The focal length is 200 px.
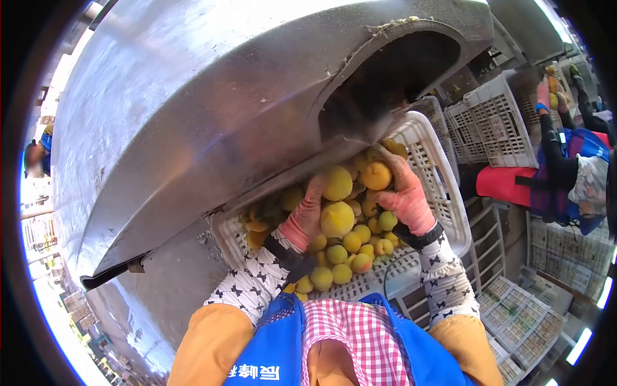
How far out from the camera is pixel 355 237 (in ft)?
1.81

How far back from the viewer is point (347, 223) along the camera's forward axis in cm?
32.9

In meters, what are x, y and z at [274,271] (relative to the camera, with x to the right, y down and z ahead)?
(-0.080, 0.127, 0.309)

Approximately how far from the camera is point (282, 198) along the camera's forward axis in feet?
1.58

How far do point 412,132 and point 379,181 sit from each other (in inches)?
8.04

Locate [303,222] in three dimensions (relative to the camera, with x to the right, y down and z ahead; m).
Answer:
(-0.030, 0.044, 0.324)

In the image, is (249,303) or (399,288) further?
(399,288)

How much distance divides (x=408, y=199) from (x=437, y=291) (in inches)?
7.28

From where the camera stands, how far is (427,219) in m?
0.30

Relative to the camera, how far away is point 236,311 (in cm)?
22.4

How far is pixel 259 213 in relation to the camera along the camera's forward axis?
42.6 centimetres

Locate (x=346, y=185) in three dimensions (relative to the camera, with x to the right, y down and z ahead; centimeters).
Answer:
(4.0, -1.8, 32.1)

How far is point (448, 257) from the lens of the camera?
28.9cm

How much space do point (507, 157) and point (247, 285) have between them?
36.62 inches

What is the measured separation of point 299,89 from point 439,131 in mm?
1156

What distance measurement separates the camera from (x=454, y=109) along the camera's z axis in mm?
794

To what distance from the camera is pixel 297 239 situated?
328 millimetres

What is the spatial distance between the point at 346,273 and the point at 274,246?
0.878 feet

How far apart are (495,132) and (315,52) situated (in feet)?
2.71
